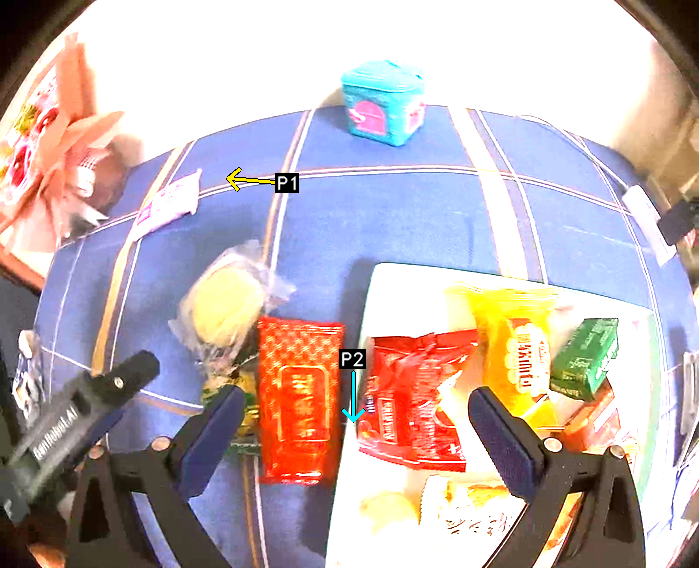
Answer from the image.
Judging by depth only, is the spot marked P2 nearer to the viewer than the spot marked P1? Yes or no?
Yes
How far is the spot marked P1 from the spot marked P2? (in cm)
29.0 centimetres or so.
